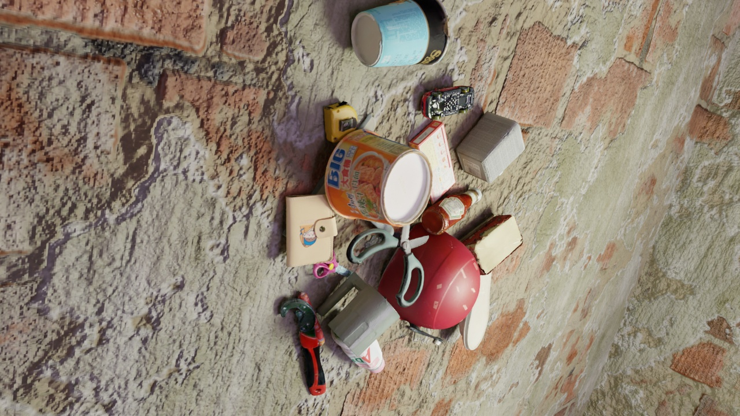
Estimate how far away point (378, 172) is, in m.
0.78
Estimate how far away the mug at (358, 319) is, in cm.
95.3
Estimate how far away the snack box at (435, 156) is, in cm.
104.3
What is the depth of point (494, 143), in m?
1.07
